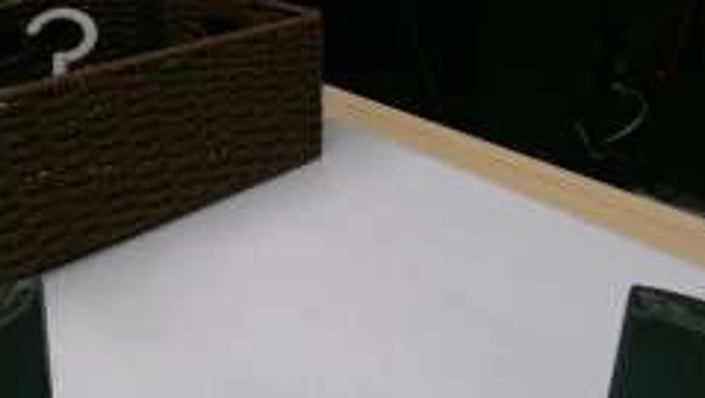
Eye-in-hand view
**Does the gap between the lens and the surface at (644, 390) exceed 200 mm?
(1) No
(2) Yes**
1

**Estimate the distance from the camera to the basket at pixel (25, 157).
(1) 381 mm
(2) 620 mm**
1

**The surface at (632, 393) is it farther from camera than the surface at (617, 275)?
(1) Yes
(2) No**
2

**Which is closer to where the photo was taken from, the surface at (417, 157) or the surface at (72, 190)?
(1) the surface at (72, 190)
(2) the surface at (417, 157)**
1

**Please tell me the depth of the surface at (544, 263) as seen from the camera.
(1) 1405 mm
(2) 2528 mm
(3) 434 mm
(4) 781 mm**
3

